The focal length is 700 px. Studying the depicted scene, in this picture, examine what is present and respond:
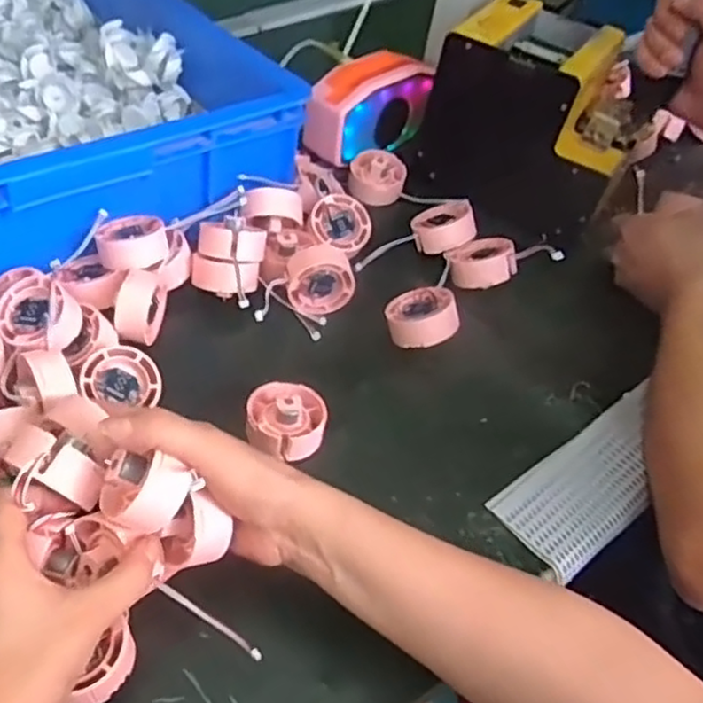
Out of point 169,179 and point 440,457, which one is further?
point 169,179

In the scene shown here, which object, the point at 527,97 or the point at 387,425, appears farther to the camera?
the point at 527,97

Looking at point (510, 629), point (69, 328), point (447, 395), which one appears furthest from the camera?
point (447, 395)

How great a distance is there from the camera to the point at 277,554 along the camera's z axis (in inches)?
14.29

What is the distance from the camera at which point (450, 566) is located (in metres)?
0.343

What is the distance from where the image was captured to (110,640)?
1.100ft

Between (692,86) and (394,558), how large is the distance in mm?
502

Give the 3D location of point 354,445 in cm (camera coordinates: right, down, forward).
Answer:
(0.1, 6.7, 49.0)

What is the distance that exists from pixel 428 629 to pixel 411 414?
0.207 metres

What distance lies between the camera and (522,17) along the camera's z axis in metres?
0.690

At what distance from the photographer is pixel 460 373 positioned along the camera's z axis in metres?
0.565

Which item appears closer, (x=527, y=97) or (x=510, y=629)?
(x=510, y=629)

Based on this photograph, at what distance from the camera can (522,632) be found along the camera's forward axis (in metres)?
0.325

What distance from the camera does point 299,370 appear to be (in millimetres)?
544

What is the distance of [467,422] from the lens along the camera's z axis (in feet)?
1.719

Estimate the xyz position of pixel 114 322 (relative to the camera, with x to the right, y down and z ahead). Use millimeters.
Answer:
(-174, -21, 504)

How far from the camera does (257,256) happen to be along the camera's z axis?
22.77 inches

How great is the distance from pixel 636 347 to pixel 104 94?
0.526 metres

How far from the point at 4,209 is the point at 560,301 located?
0.459 metres

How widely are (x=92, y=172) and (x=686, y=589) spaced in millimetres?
485

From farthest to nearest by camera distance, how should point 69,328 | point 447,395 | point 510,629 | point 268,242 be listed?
point 268,242, point 447,395, point 69,328, point 510,629

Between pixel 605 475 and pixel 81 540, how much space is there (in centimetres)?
34.4

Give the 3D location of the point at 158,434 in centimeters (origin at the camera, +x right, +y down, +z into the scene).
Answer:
(-9.5, 4.1, 33.1)
